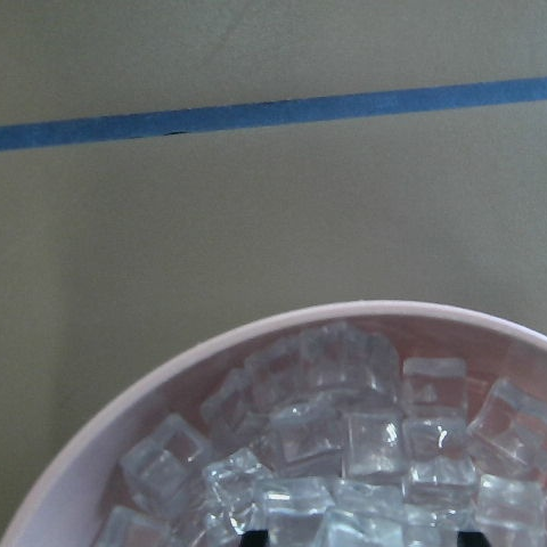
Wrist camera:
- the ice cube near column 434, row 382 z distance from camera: 7.2 in
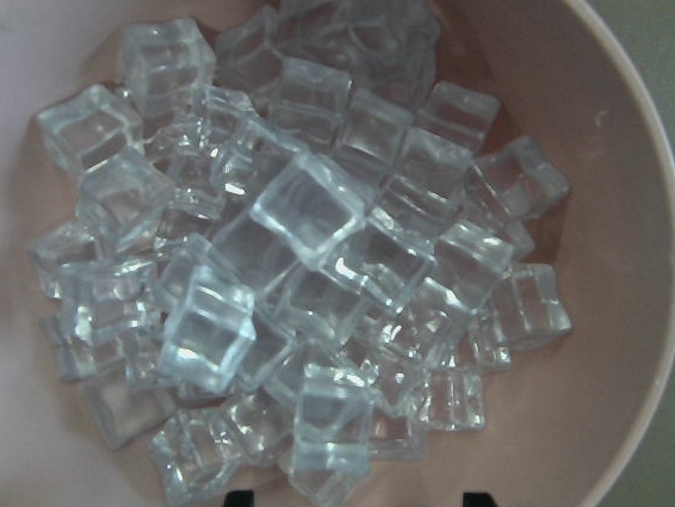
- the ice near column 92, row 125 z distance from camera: 6.8 in
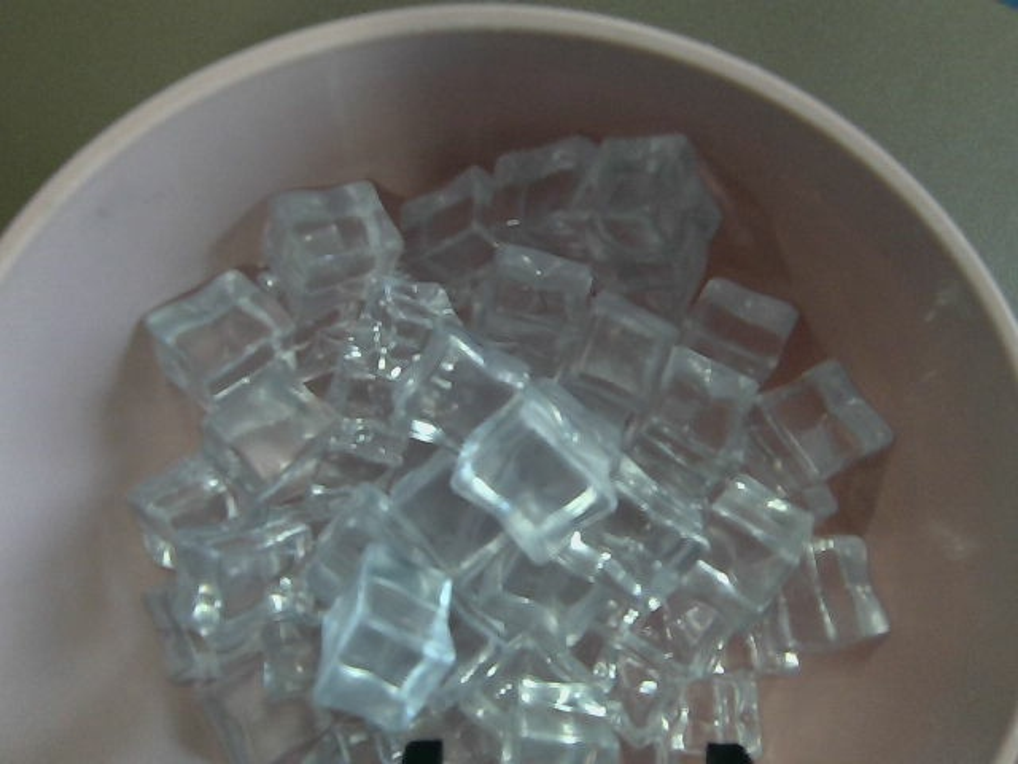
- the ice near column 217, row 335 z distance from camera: 6.5 in
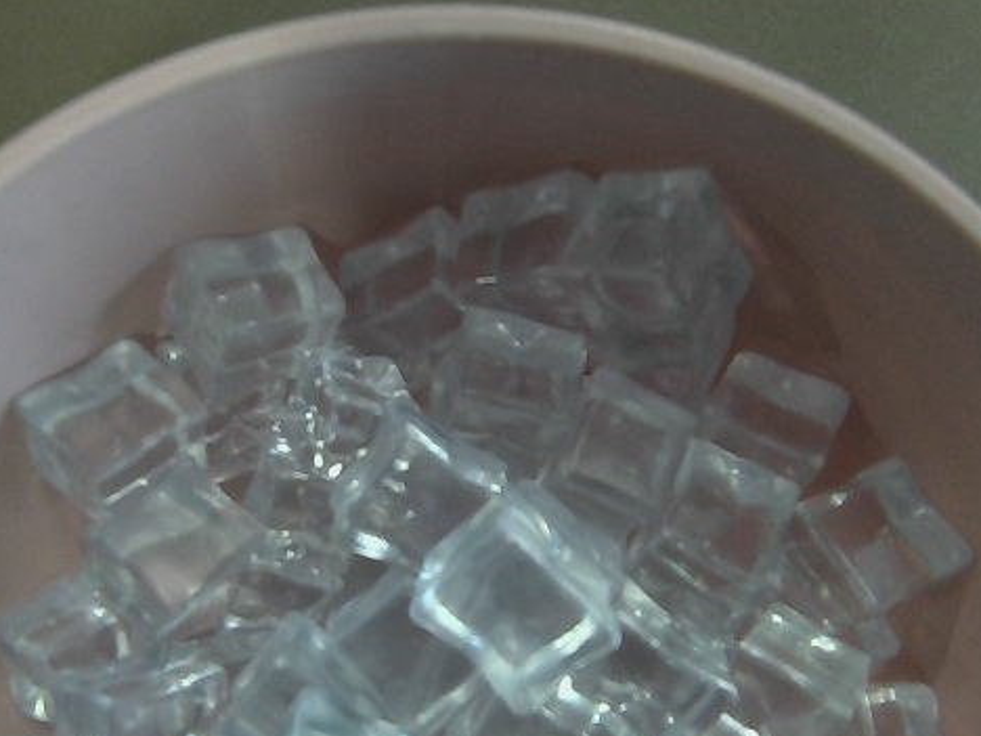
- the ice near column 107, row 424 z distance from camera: 6.7 in
